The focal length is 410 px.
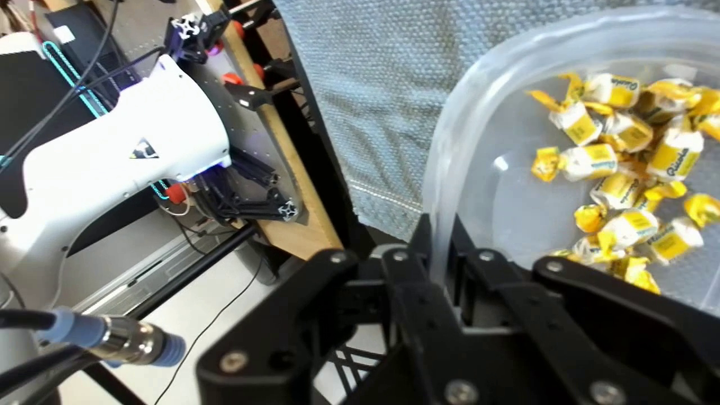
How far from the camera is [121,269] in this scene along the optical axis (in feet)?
5.810

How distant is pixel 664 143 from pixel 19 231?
0.641 metres

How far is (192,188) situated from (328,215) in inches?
10.58

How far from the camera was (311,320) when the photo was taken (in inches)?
3.97

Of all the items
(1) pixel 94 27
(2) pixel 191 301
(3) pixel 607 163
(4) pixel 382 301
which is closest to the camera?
(4) pixel 382 301

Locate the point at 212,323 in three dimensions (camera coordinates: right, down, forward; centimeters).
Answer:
(-64.5, 51.7, 177.7)

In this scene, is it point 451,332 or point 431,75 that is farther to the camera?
point 431,75

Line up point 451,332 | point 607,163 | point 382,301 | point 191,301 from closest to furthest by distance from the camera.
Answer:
point 451,332, point 382,301, point 607,163, point 191,301

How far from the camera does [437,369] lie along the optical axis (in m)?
0.074

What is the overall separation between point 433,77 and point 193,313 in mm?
1777

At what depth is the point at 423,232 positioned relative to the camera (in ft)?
0.487

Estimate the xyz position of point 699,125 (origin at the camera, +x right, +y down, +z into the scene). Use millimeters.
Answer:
(150, -35, 184)

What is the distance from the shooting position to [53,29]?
71.3cm

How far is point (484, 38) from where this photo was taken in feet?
0.793

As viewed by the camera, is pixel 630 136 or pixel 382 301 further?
pixel 630 136

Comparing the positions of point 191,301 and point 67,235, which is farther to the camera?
point 191,301

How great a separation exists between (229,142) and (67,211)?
0.238 meters

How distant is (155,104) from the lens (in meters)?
0.551

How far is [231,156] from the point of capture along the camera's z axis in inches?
25.66

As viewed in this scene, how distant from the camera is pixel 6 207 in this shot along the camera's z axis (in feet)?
1.681

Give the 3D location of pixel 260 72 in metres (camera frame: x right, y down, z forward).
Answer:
(-0.130, -0.165, 0.523)

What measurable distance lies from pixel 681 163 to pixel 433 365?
0.602ft

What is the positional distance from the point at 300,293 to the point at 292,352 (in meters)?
0.020
